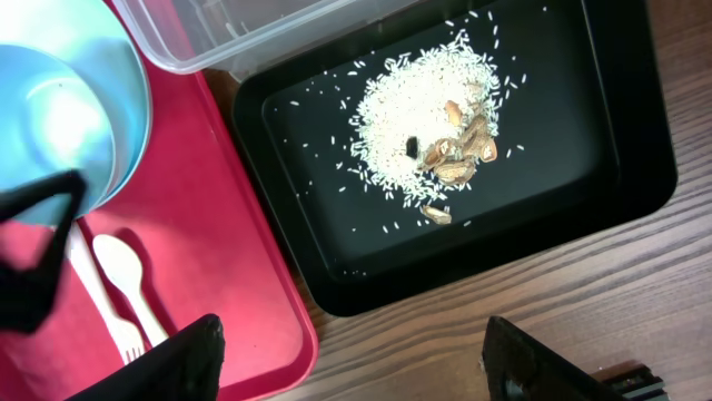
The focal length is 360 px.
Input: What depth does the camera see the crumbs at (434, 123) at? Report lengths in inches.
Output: 10.5
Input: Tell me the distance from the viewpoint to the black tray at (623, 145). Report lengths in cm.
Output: 27.0
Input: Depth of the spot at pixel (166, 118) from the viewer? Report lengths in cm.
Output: 28.0
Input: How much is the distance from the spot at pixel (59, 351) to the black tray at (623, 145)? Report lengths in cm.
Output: 51.3
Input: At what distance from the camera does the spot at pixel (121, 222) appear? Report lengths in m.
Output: 0.300
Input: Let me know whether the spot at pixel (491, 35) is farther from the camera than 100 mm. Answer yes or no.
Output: Yes.
